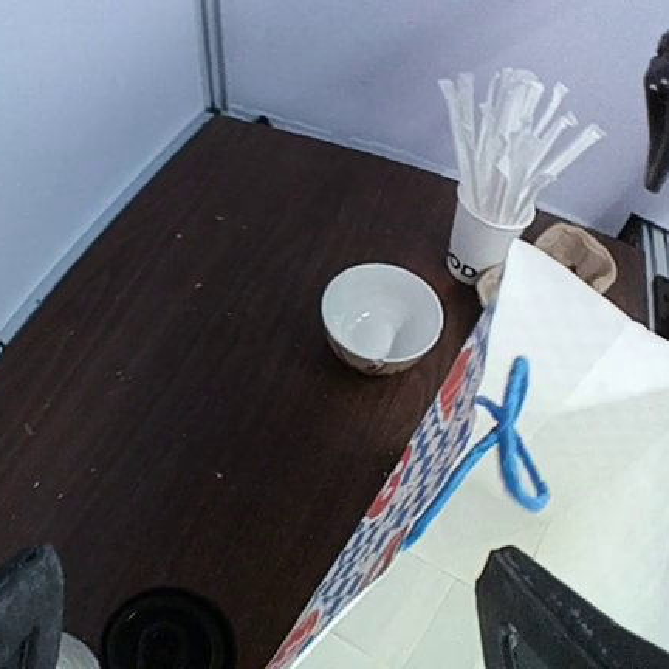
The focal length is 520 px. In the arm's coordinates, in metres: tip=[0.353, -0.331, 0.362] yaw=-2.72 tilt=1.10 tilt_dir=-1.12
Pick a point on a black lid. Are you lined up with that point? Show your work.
Black lid: at (168, 629)
Spot straight below the gripper: (287, 645)
Error right in the picture ≈ -0.071 m
Error up in the picture ≈ 0.002 m
Picture right, in the arm's axes = (cos(yaw), sin(yaw)) = (cos(-2.72), sin(-2.72)) = (-0.912, -0.409)
Picture up, in the arm's axes = (-sin(yaw), cos(yaw)) = (0.409, -0.912)
Move = error right × picture right + error up × picture up = -0.071 × (-0.912, -0.409) + 0.002 × (0.409, -0.912) = (0.066, 0.027) m
New position = tip + move = (0.353, -0.331) + (0.066, 0.027) = (0.419, -0.304) m
Distance to move = √(0.066² + 0.027²) = 0.071 m
Lined up (within 0.02 m)? 0.071 ≥ 0.02, so no
